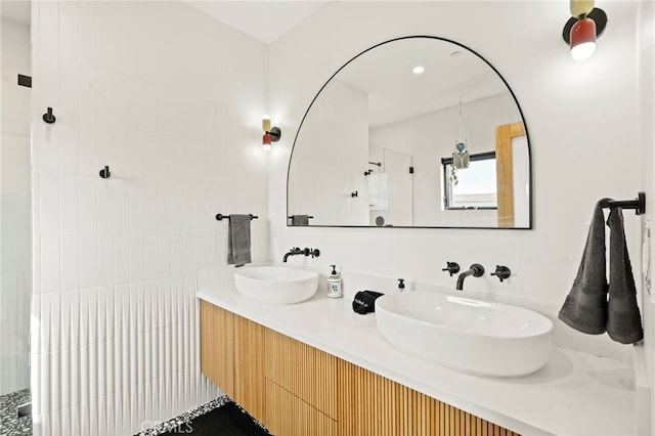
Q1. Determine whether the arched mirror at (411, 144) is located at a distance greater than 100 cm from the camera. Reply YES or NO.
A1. YES

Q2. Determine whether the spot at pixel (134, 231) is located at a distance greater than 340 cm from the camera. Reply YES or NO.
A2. NO

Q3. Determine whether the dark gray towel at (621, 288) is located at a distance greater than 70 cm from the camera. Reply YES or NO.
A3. YES

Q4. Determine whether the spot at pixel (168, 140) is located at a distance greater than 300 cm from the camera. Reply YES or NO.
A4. NO

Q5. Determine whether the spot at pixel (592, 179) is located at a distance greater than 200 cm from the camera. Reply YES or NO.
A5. NO

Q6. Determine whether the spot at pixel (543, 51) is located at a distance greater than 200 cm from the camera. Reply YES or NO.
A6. NO

